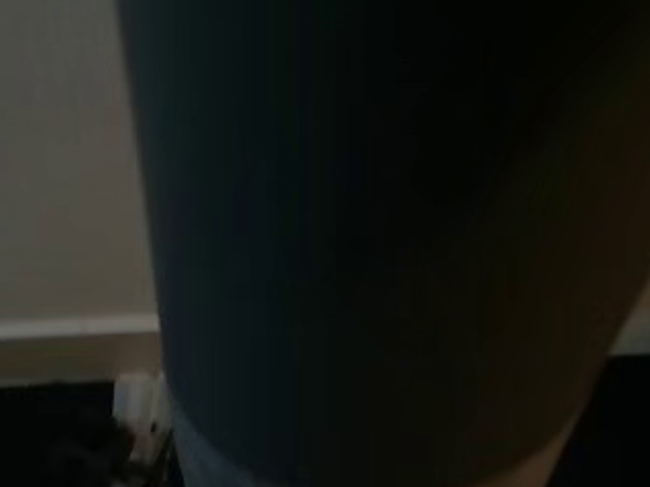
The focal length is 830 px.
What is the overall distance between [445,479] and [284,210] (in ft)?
0.073

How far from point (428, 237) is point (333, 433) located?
1.5 centimetres

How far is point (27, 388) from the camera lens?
2.737ft

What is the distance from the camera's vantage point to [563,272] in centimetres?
4.6

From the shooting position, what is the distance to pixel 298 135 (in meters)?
0.043

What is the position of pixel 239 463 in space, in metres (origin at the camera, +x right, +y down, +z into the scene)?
(-0.006, 0.015, 0.055)

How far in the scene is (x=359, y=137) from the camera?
42mm

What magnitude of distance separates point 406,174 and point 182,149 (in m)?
0.013

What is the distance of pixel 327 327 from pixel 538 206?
0.014m

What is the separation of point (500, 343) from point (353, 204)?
12mm

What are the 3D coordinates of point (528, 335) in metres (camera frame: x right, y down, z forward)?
(0.012, 0.005, 0.048)

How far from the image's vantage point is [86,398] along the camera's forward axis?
0.822 meters

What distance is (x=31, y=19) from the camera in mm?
533

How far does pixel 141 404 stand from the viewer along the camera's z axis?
2.634ft

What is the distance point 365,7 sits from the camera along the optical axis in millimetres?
40

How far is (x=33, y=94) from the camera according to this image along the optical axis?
578 millimetres

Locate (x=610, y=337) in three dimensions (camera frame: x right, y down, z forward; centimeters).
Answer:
(1.8, 0.6, 5.4)
